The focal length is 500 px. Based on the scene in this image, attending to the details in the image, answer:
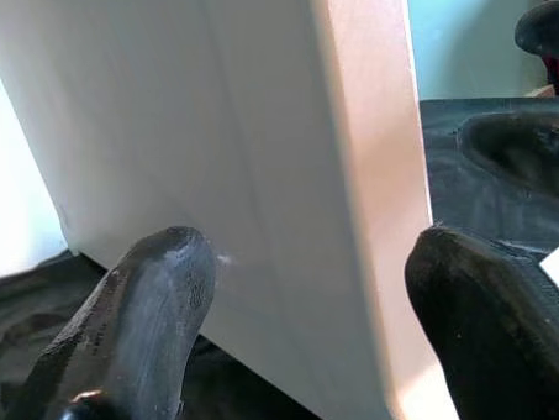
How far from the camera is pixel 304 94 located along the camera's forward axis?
16.0 centimetres

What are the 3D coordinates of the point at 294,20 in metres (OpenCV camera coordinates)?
(0.005, -0.056, 0.151)

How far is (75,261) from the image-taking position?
54.6cm

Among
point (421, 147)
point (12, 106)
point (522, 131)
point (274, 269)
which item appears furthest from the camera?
point (12, 106)

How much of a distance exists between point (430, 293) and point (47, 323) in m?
0.425

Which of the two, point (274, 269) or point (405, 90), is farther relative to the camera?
point (274, 269)

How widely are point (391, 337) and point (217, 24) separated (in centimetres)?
13.0

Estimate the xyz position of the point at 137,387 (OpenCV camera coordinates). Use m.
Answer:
(-0.018, 0.022, 0.062)

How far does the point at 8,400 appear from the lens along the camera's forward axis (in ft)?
1.116

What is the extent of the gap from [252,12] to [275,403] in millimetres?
204

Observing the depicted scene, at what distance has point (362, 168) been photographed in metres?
0.163

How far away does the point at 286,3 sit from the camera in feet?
0.495

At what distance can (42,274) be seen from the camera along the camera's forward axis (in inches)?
20.99

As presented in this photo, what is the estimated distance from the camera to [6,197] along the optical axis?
0.559m

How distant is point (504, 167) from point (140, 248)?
0.105 m

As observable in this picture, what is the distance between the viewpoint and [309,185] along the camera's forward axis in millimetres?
176

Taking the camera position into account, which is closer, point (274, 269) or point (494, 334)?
point (494, 334)

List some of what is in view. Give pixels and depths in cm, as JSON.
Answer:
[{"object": "leg", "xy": [277, 178], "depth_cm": 18.9}]
